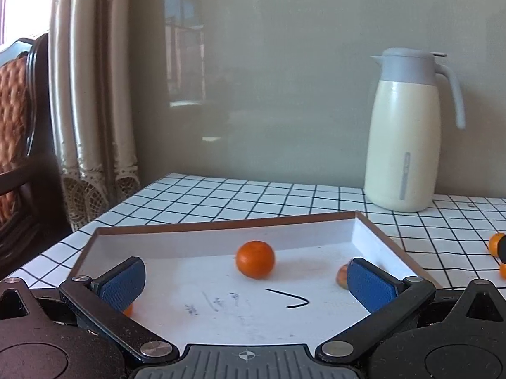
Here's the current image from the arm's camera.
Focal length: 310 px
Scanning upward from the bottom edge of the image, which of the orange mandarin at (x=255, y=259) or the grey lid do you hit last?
the grey lid
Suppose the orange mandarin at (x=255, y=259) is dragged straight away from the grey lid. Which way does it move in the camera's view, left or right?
left
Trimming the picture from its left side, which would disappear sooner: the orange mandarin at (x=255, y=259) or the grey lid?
the orange mandarin
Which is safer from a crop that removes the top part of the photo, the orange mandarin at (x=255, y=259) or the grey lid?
the orange mandarin
